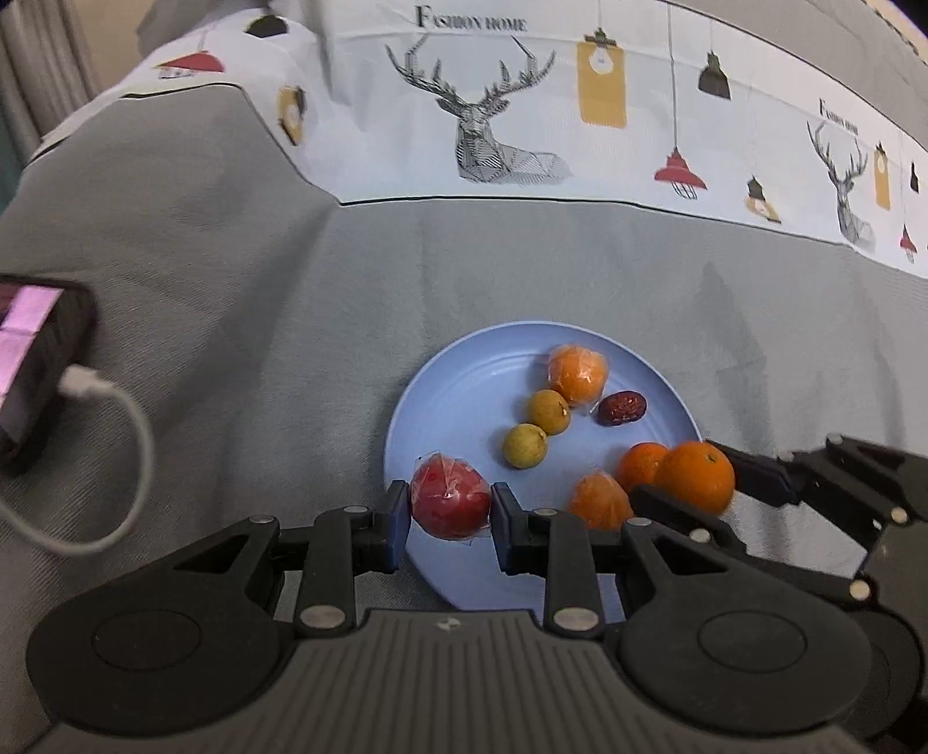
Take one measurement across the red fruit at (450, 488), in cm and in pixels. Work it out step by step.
Real span ~ 2.8 cm
Edges: (450, 457), (450, 539)
Apparent span = 539 - 457 = 82 px
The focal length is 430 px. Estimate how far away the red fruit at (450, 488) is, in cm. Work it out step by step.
Distance from the camera = focal length * real span / apparent span = 430 * 2.8 / 82 = 14.7 cm
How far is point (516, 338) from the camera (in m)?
0.284
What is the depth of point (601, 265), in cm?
35.9
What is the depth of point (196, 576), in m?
0.063
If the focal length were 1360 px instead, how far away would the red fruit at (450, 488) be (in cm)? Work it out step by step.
Distance from the camera = focal length * real span / apparent span = 1360 * 2.8 / 82 = 46.4 cm
